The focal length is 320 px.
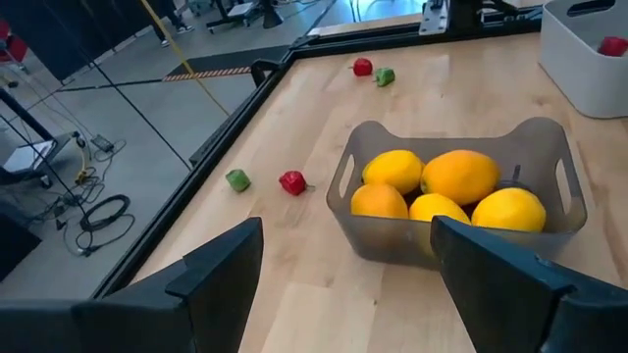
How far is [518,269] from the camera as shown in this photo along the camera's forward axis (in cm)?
6.7

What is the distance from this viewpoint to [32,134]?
2.84 m

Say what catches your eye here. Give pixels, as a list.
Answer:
- clear basket (549, 168)

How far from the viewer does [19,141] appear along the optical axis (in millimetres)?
2808

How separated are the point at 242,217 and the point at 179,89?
10.412 ft

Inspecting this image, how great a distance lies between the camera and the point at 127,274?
0.39 m

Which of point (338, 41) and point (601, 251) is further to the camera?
point (338, 41)

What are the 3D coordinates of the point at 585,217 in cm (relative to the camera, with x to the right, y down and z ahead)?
(18.6, 2.6, 21.7)

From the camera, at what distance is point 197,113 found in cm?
266.5

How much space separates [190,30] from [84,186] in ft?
10.68

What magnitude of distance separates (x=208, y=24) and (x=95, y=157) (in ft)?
8.62

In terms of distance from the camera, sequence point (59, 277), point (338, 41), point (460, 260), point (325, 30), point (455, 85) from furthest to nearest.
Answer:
point (59, 277) > point (325, 30) > point (338, 41) > point (455, 85) > point (460, 260)

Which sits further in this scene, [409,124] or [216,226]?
[409,124]

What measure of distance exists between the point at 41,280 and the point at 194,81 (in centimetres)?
216.5

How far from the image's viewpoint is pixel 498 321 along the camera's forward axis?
0.07m

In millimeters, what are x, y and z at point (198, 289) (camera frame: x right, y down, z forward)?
(-24, 22, 64)

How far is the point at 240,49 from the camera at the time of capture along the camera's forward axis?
11.501 ft

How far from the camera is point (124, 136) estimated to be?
273.7 centimetres
